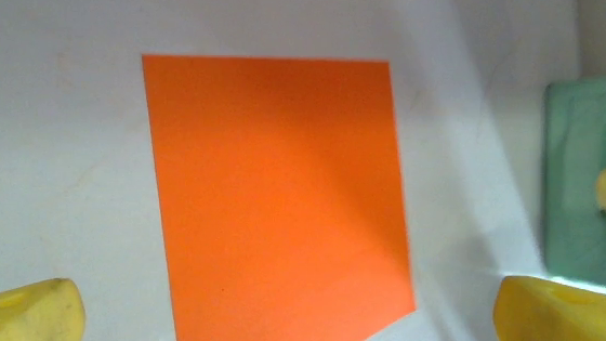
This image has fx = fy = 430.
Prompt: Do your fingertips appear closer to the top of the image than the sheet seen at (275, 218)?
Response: No.

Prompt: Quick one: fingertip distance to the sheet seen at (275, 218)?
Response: Approx. 6.3 inches.

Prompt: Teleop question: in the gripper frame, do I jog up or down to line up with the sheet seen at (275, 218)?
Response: Down.

